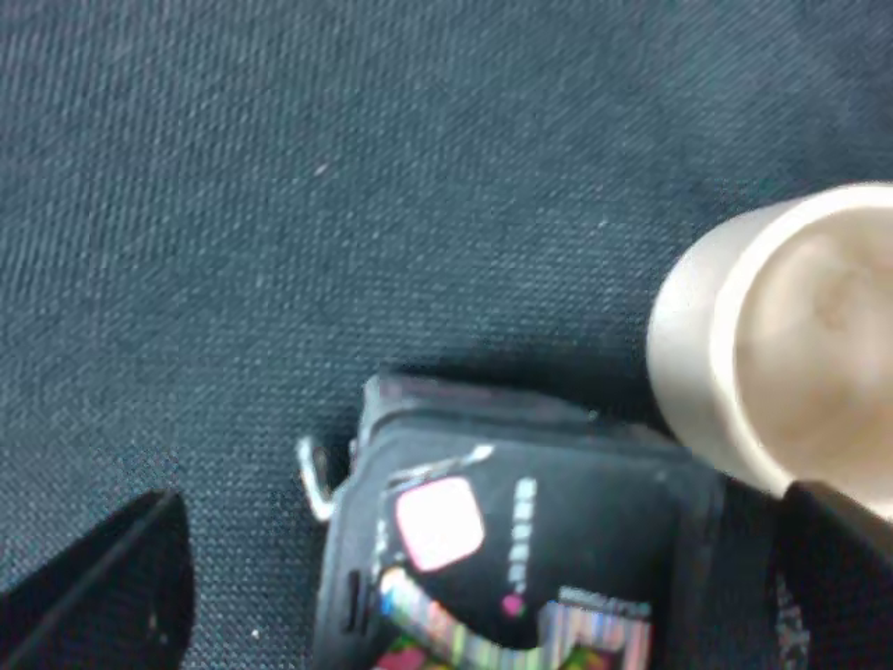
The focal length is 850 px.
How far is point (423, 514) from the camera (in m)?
0.096
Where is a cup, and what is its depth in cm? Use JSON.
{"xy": [770, 328], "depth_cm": 17.5}
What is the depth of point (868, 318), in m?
0.175
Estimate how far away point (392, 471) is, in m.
0.096
